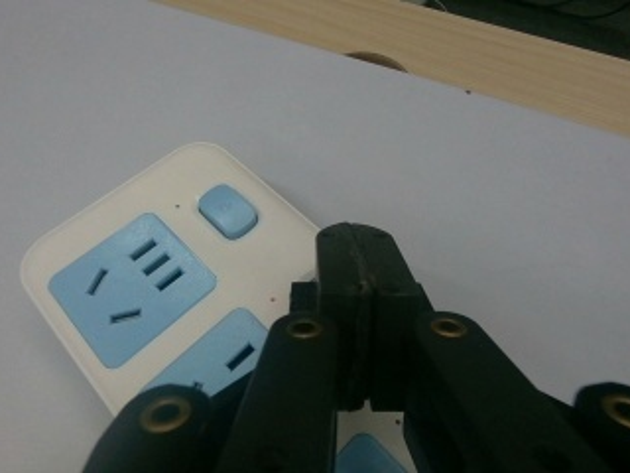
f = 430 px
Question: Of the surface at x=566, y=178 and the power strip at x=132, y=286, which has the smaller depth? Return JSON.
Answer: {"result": "power strip at x=132, y=286"}

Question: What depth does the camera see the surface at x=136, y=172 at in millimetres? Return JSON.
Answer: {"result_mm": 173}

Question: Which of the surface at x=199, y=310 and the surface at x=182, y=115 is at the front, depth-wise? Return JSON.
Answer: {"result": "surface at x=199, y=310"}

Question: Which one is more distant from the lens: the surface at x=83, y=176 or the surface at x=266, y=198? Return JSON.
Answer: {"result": "surface at x=83, y=176"}

